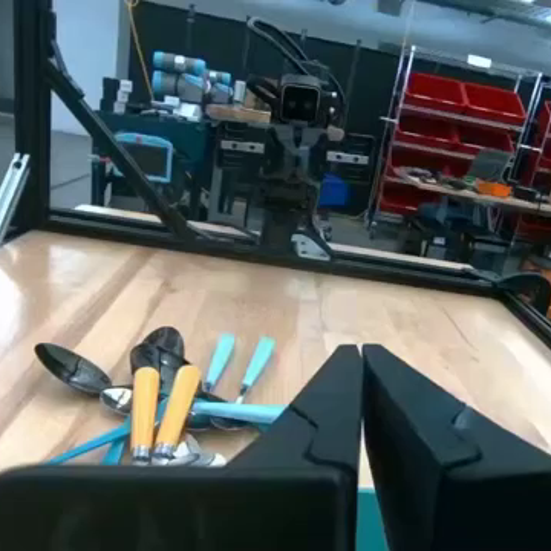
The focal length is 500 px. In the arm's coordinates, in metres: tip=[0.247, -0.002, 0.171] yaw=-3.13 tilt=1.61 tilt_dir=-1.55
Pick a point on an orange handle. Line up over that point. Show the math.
Orange handle: at (187, 377)
Going straight down, the gripper lands: below the picture
Offset right in the picture ≈ -0.081 m
Offset up in the picture ≈ 0.249 m
Picture right, in the arm's axes = (cos(yaw), sin(yaw)) = (cos(-3.13), sin(-3.13)) = (-1.000, -0.012)
Picture up, in the arm's axes = (-sin(yaw), cos(yaw)) = (0.012, -1.000)
Move = offset right × picture right + offset up × picture up = -0.081 × (-1.000, -0.012) + 0.249 × (0.012, -1.000) = (0.084, -0.248) m
New position = tip + move = (0.247, -0.002) + (0.084, -0.248) = (0.331, -0.250) m
Distance to move = √(0.084² + (-0.248)²) = 0.262 m
Lined up before the move (within 0.02 m)? 0.262 ≥ 0.02, so no
